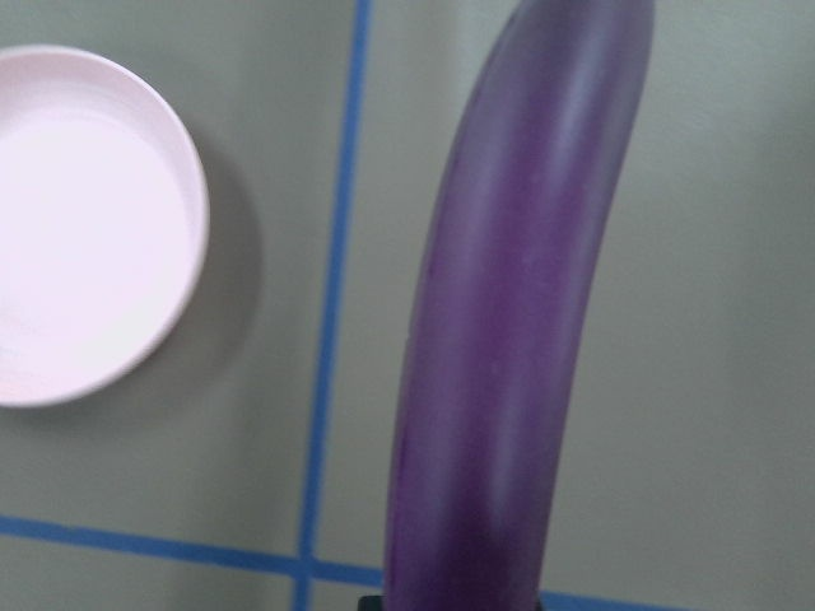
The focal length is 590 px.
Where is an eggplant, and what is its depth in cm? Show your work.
Pixel: (508, 331)
Edges: (418, 285), (583, 318)
Apparent span = √((583 - 418)² + (318 - 285)²) = 168 px
True span ≈ 2.5 cm
Distance from the camera = focal length × true span / apparent span = 590 × 2.5 / 168 = 8.8 cm
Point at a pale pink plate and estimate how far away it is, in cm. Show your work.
Pixel: (75, 228)
Edges: (104, 59), (104, 386)
Apparent span = 386 - 59 = 327 px
True span ≈ 18.5 cm
Distance from the camera = focal length × true span / apparent span = 590 × 18.5 / 327 = 33.4 cm
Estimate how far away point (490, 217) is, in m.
0.08
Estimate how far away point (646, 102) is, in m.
0.35
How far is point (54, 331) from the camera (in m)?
0.34
